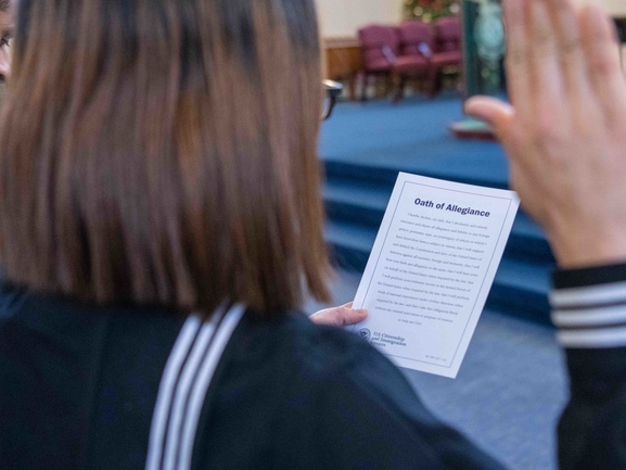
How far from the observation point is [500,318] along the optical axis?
3774 mm

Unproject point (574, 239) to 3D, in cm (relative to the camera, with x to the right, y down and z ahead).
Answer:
(17, 0, 59)

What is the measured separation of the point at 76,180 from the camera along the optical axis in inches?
25.1

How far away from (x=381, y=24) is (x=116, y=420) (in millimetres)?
10280

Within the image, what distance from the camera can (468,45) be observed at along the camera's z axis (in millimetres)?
5740

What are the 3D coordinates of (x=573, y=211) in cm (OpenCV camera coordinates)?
(17, -2, 59)

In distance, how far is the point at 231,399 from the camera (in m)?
0.61

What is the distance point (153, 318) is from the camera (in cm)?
65

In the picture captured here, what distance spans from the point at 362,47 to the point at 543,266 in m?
6.33

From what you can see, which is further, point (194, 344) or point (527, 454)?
point (527, 454)

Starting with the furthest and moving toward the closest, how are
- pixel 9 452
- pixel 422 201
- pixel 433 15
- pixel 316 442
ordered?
1. pixel 433 15
2. pixel 422 201
3. pixel 9 452
4. pixel 316 442

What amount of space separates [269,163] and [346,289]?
12.1 feet

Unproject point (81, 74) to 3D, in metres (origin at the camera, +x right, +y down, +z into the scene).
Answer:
(-0.17, -0.12, 0.64)

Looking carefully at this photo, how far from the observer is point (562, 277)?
0.59 metres

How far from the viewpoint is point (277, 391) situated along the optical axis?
607mm

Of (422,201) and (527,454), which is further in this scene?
(527,454)

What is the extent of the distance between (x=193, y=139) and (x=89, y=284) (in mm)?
139

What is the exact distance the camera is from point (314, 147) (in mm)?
695

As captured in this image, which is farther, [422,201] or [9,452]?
[422,201]

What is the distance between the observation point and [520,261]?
4.03m

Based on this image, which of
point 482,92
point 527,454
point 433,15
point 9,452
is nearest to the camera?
point 9,452

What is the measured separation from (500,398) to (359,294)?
2.06 meters

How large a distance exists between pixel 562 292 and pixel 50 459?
40 cm
